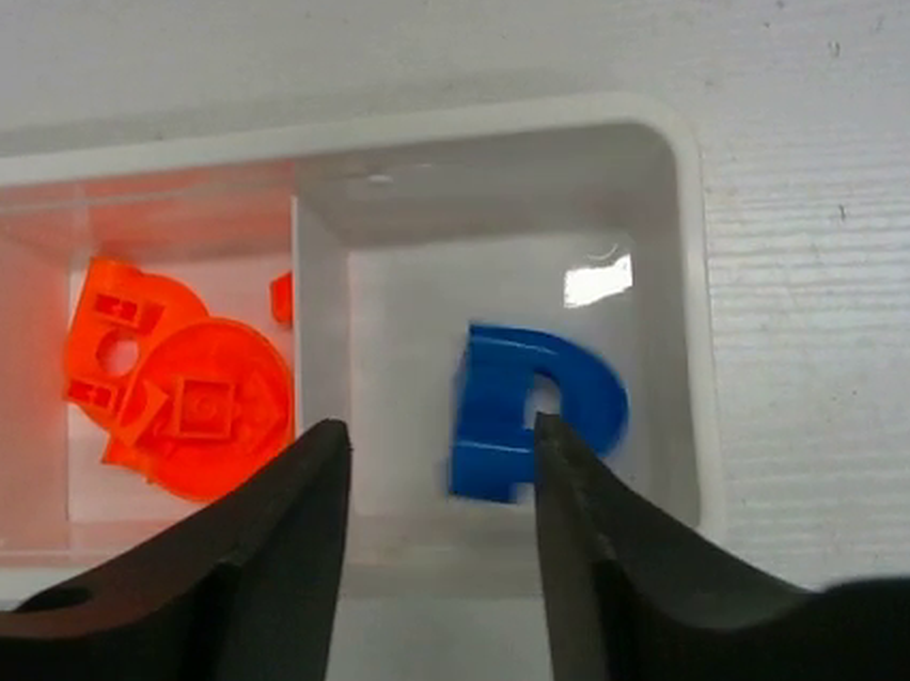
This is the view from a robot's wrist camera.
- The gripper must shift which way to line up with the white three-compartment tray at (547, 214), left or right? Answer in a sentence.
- Horizontally, the white three-compartment tray is offset from the gripper to the right.
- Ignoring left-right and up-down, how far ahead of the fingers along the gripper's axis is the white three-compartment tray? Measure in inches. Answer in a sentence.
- The white three-compartment tray lies ahead of the gripper tips, along the gripper axis, by 3.3 inches.
